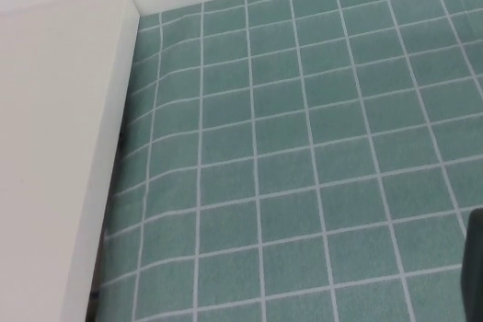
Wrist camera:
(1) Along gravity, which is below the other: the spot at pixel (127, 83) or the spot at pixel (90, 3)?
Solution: The spot at pixel (127, 83)
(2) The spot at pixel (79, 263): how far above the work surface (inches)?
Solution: 0.9 inches
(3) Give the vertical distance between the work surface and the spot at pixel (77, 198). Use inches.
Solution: 1.3 inches
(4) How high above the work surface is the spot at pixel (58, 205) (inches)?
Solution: 1.3 inches
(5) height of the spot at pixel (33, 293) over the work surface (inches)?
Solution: 1.3 inches
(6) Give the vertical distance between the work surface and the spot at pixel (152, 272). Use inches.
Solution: 0.0 inches
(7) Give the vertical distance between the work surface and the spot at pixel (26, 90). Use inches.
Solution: 1.5 inches
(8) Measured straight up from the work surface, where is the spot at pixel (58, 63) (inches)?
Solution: 1.5 inches
